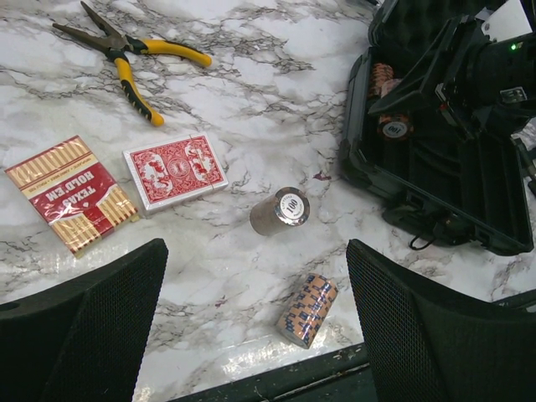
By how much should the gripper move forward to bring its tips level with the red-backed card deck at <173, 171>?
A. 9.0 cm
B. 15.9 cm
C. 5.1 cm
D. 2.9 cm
B
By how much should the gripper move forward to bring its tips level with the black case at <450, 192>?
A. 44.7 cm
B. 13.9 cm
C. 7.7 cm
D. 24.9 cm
D
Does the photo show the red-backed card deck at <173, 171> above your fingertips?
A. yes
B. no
A
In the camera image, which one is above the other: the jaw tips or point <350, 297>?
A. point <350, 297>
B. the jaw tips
B
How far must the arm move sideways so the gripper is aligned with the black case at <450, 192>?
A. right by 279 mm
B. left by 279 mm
A
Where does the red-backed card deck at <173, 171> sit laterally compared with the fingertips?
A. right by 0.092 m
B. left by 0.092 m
B
